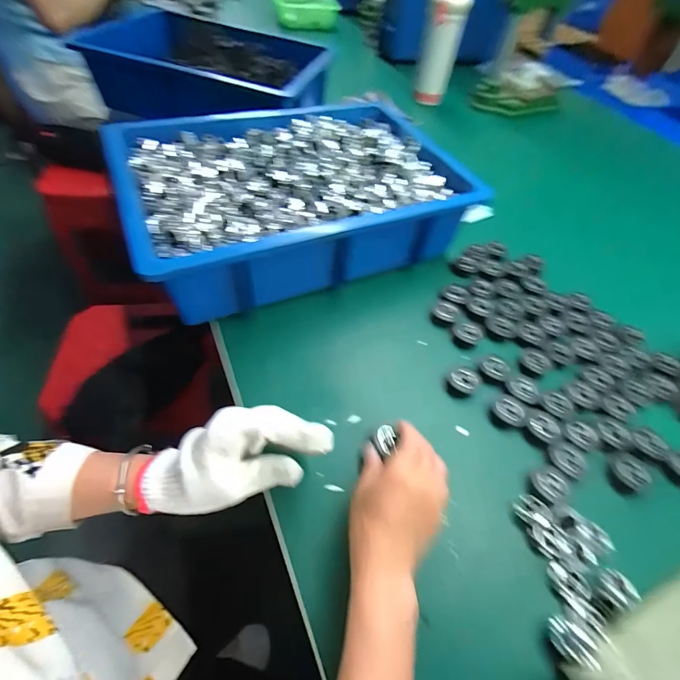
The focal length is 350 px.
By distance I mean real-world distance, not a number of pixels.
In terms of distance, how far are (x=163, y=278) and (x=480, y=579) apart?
414 mm

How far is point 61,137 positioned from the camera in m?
1.26

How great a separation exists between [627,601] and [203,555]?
20.04 inches

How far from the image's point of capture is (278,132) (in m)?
0.56

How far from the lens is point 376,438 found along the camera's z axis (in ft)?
1.17

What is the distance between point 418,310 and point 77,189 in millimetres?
1187

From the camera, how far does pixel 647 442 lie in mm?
391

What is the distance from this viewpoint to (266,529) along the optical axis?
55.0 cm

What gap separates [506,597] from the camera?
31.1 cm

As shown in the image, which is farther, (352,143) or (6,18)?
(6,18)

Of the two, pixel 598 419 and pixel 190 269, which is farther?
pixel 598 419

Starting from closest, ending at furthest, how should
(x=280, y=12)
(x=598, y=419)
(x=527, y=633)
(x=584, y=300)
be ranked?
(x=527, y=633) < (x=598, y=419) < (x=584, y=300) < (x=280, y=12)

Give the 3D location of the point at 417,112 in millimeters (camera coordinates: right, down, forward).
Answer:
(215, -634, 968)

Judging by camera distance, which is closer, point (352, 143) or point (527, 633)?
point (527, 633)

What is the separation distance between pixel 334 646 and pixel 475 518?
17.2 cm

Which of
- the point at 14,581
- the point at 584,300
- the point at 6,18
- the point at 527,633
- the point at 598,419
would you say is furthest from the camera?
the point at 6,18

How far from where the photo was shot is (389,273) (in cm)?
51.3

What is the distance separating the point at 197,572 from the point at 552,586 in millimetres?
460

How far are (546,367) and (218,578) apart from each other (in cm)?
54.7

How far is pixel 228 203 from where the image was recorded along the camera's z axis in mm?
523

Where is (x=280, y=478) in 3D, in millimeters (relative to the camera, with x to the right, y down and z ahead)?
(-48, 111, 279)

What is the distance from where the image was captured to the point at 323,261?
42.4cm

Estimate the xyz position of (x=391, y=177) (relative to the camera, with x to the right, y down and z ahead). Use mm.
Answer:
(75, -238, 508)
